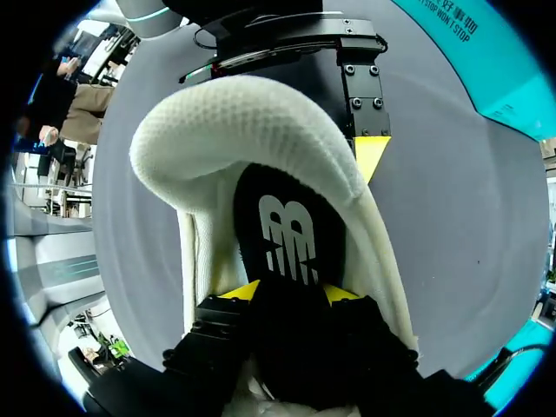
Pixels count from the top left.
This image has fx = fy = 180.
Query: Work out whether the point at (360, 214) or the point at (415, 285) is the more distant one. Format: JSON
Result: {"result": "point at (415, 285)"}
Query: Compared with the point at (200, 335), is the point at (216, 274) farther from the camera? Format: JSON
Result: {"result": true}
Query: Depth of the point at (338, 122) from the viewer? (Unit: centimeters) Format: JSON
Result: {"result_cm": 12.7}
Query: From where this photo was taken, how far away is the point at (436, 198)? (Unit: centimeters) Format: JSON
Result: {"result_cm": 11.5}
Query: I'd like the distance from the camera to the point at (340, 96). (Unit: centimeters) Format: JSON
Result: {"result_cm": 12.7}
